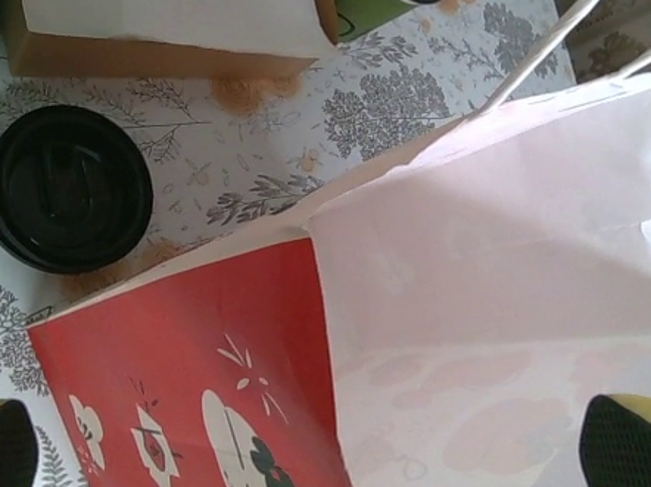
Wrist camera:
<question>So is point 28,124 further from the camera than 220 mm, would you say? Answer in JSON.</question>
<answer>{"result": true}</answer>
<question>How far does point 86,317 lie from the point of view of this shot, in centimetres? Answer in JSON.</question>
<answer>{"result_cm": 21.2}</answer>
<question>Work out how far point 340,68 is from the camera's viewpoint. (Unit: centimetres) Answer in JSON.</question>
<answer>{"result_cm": 47.6}</answer>
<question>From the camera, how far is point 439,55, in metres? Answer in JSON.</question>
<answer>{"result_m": 0.557}</answer>
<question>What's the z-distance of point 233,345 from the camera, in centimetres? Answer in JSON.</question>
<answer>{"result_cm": 12.7}</answer>
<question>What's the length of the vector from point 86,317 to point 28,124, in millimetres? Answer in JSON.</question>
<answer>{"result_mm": 133}</answer>
